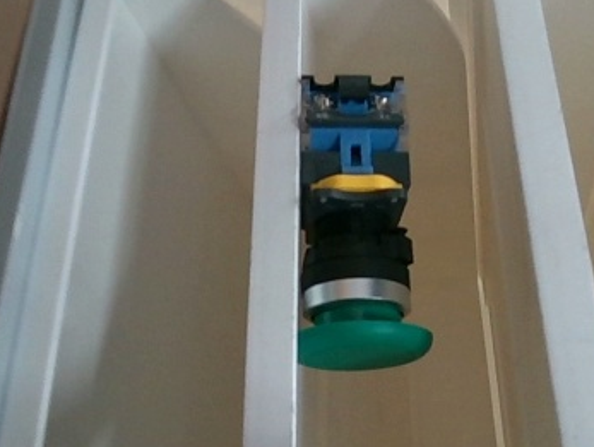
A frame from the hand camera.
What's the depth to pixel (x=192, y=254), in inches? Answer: Its depth is about 10.6 in.
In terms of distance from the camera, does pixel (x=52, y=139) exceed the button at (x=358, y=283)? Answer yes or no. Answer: yes
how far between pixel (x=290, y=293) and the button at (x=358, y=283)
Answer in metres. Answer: approx 0.017 m
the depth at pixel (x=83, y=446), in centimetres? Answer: 17.9 cm or so.
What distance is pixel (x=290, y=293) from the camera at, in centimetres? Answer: The camera is 15.9 cm from pixel (x=290, y=293).
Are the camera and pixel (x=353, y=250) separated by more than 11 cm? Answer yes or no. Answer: yes
